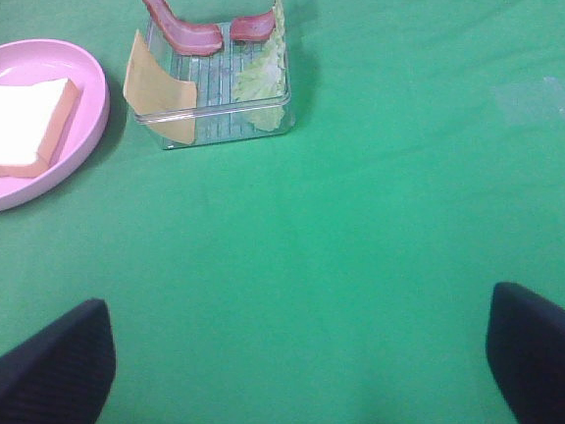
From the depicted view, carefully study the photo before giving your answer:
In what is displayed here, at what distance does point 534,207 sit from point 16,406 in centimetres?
36.2

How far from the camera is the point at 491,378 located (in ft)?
1.000

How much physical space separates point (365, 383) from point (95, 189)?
276 mm

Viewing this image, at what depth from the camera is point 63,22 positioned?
577 millimetres

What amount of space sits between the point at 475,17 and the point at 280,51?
0.661ft

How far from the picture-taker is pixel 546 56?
439 millimetres

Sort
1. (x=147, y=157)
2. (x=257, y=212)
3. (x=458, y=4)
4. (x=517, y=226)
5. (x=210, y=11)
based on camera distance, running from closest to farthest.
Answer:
(x=517, y=226), (x=257, y=212), (x=147, y=157), (x=458, y=4), (x=210, y=11)

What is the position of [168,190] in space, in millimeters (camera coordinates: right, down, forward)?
(-97, -18, 419)

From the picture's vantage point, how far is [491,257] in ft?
1.133

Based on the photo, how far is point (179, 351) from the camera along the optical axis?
1.125 ft

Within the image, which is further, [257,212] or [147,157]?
[147,157]

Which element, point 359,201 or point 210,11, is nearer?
point 359,201

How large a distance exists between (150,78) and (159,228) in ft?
0.452

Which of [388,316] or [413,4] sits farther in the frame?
[413,4]

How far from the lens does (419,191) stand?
38.2 centimetres

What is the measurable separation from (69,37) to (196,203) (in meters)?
0.296

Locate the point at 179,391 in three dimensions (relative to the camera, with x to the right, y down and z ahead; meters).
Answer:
(-0.067, 0.118, 0.329)

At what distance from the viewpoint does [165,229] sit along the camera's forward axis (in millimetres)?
399

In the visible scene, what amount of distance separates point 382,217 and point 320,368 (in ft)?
0.401

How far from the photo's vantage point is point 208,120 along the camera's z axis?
42.0cm

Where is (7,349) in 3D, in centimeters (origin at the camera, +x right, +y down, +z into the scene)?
(-19.8, 9.9, 36.3)

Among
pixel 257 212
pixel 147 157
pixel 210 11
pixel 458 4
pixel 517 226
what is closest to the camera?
pixel 517 226

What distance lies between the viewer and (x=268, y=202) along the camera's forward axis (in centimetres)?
39.7
